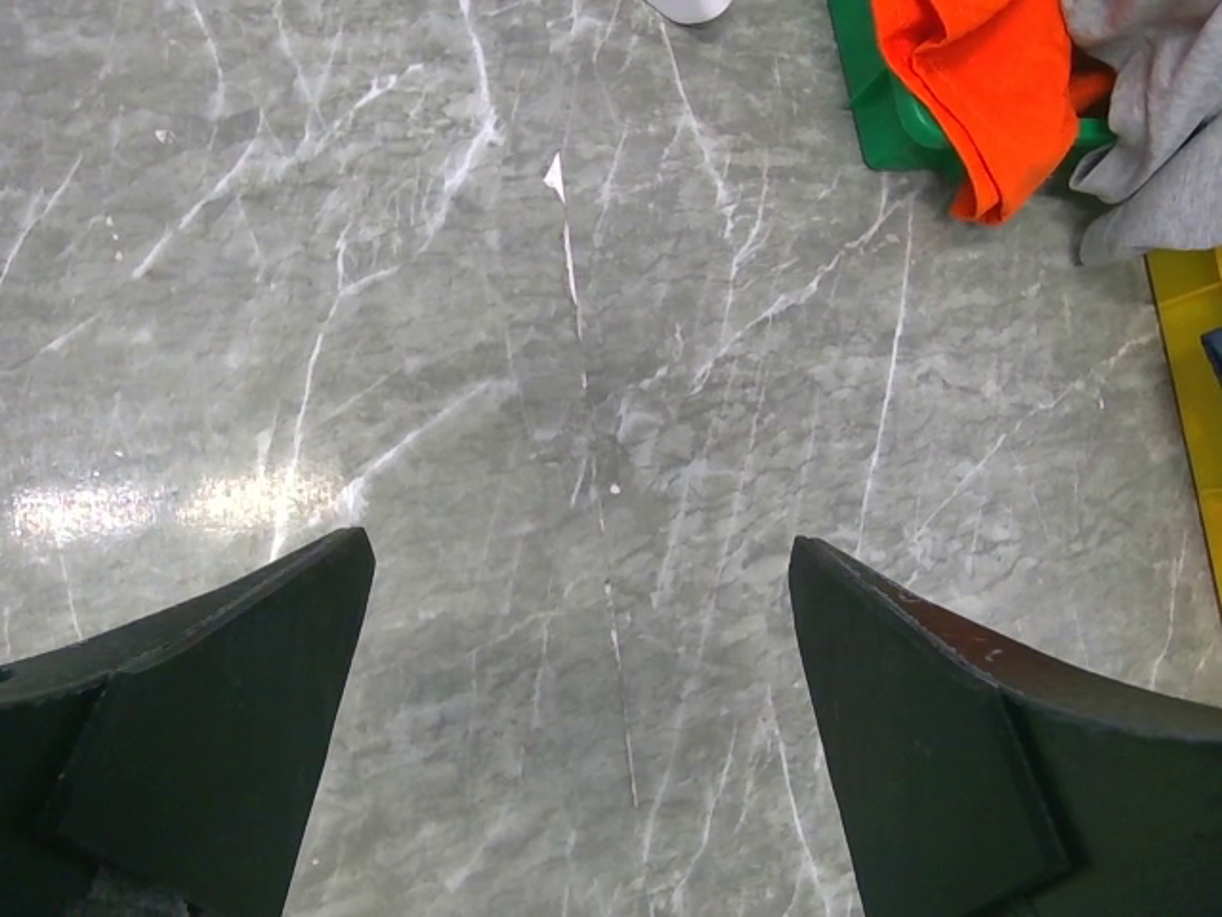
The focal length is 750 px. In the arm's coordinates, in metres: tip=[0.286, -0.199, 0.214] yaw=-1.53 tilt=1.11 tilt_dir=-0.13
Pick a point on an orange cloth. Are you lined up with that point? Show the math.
Orange cloth: pixel (986, 62)
Where the gripper would land if lowered vertically: (452, 584)
Gap right in the picture ≈ 0.248 m
Gap up in the picture ≈ 0.273 m
Picture right, in the arm's axes = (cos(yaw), sin(yaw)) = (cos(-1.53), sin(-1.53)) = (0.041, -0.999)
Picture up, in the arm's axes = (-sin(yaw), cos(yaw)) = (0.999, 0.041)
Move = gap right × picture right + gap up × picture up = 0.248 × (0.041, -0.999) + 0.273 × (0.999, 0.041) = (0.283, -0.237) m
Target = tip + move = (0.286, -0.199) + (0.283, -0.237) = (0.569, -0.436) m
Distance to move = √(0.283² + (-0.237)²) = 0.369 m
Lined up (within 0.02 m)? 0.369 ≥ 0.02, so no
